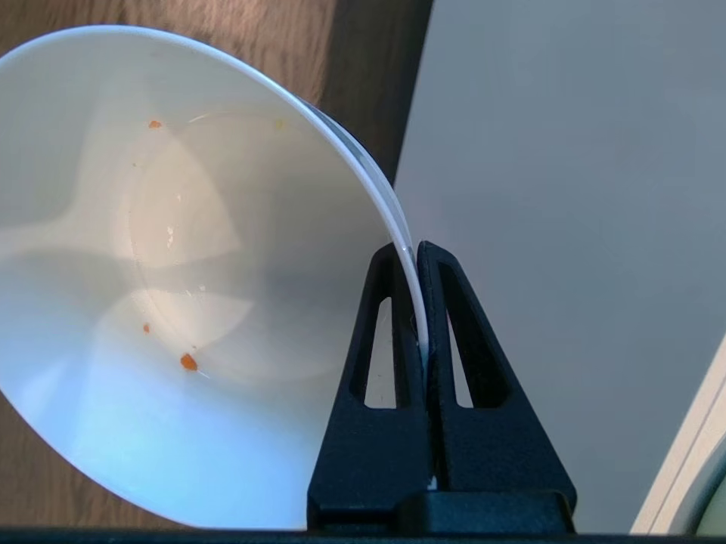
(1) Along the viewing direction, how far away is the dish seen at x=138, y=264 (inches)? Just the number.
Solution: 7.3
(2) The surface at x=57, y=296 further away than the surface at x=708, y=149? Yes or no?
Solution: No
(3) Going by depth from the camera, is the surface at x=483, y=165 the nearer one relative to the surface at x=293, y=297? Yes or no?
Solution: No
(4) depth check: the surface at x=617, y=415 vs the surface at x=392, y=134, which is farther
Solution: surface at x=392, y=134
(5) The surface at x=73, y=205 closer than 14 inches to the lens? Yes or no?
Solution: Yes
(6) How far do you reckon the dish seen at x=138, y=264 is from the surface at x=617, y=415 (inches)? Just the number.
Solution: 9.6
